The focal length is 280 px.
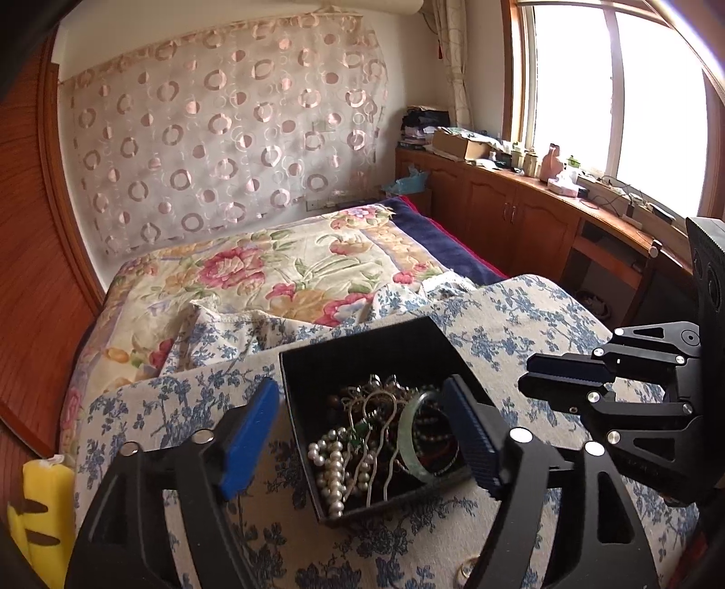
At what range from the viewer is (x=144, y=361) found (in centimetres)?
58.4

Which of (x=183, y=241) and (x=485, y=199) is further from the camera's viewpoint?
(x=183, y=241)

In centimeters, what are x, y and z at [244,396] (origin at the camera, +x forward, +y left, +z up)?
(23.4, 10.9, -8.2)

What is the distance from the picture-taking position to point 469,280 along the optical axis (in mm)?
877

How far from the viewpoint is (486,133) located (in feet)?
5.13

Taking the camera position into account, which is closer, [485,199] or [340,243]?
[340,243]

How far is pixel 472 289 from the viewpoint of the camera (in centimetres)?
83.4

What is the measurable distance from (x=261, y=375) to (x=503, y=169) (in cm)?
170.0

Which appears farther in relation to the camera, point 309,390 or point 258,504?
point 309,390

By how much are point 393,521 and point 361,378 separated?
0.402ft

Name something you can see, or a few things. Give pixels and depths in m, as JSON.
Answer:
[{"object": "black box", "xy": [362, 349], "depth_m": 0.222}]

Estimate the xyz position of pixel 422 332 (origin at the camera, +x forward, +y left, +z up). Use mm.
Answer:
(232, -51, -20)

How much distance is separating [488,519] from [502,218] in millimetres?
1507

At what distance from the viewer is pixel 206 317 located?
0.66 metres

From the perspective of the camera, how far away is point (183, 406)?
0.22 m

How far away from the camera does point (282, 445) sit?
20.0 cm

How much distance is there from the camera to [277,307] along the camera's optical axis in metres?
0.76

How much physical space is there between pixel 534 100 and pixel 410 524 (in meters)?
2.21
